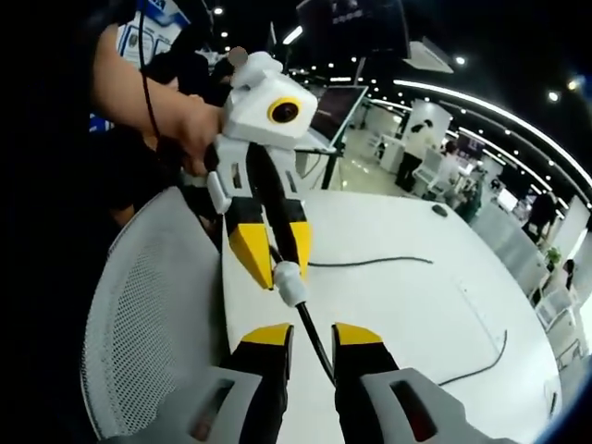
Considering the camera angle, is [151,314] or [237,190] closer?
[237,190]

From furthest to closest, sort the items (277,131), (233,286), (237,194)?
(233,286), (277,131), (237,194)

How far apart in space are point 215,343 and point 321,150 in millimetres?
564

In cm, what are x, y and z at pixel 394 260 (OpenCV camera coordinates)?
(22.7, 7.7, 45.4)

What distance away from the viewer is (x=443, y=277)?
441mm

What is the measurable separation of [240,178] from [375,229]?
0.478 metres

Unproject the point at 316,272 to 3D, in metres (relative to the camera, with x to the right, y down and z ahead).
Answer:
(0.024, 0.083, 0.374)

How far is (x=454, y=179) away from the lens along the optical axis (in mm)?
2351

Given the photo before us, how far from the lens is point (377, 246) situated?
0.484 m

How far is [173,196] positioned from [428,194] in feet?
10.322

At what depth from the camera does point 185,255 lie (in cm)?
25.7

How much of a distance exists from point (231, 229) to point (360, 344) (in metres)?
0.108

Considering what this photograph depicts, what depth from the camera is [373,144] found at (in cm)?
424.3

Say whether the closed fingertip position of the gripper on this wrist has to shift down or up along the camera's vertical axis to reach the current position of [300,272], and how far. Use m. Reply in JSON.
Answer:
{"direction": "up", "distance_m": 0.032}

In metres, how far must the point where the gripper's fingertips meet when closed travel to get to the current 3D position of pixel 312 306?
0.198

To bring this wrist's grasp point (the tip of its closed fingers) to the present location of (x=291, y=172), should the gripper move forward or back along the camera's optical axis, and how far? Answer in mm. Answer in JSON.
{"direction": "forward", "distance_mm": 52}

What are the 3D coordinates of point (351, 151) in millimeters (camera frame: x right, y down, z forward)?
(1164, -1918, 4427)

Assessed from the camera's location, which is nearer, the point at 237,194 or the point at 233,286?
the point at 237,194

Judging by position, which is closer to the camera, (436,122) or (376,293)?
(376,293)

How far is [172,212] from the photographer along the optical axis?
0.240m

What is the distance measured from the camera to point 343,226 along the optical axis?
0.524 m

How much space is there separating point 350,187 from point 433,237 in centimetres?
229.0

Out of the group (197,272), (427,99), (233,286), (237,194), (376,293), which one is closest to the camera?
(237,194)

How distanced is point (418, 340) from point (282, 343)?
340 mm

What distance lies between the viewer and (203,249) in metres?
0.309

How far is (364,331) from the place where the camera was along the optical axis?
9.3cm

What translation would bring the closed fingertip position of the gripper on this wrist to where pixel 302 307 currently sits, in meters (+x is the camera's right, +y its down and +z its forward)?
(-0.006, -0.011, -0.005)
